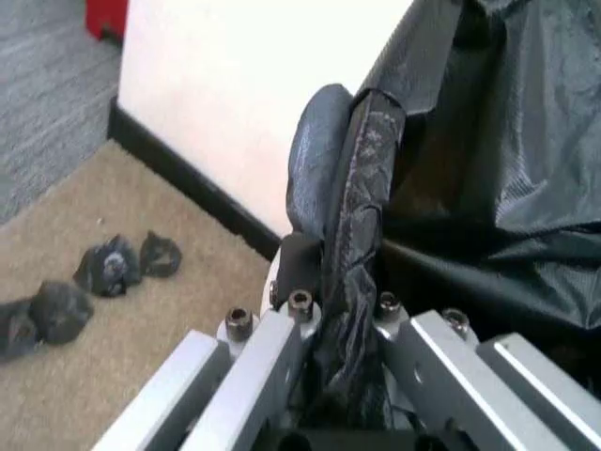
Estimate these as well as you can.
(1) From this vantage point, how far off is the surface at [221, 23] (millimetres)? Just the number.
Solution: 409
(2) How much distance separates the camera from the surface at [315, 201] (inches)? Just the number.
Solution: 4.5
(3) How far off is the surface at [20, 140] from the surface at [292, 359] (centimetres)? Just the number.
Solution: 57.7
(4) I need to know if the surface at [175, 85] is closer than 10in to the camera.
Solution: No
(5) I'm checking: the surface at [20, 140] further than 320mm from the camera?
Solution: Yes
